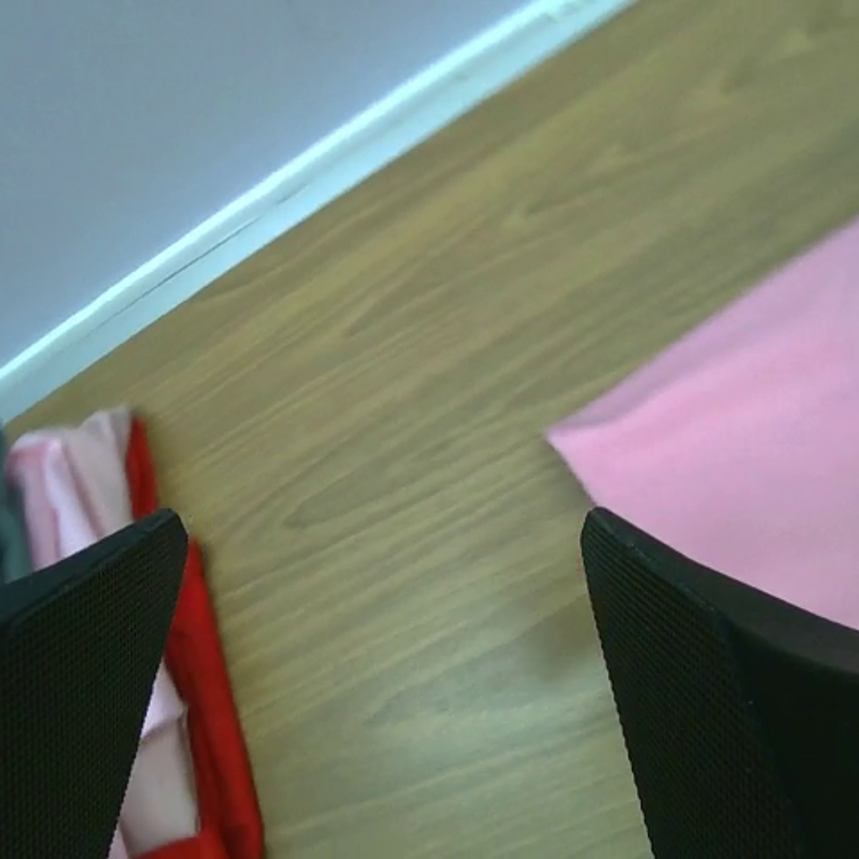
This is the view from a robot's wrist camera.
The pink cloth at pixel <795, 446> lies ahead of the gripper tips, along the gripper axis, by 70 mm.
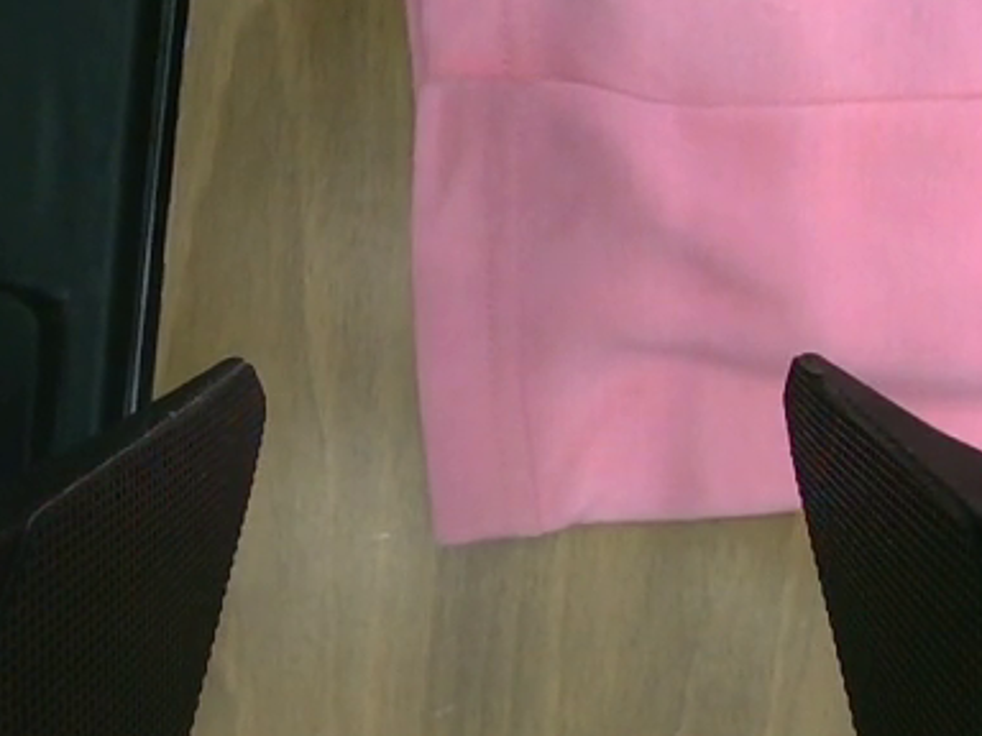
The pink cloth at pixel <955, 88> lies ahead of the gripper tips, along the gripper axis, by 77 mm.
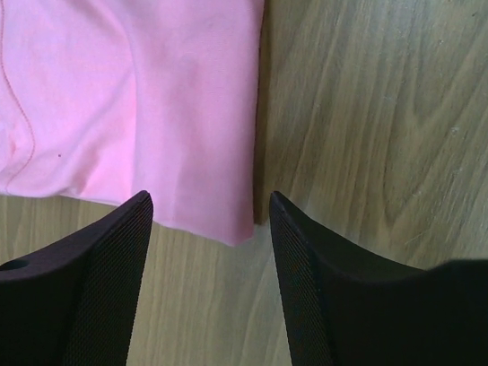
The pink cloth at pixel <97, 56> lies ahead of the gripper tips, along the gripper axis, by 96 mm.
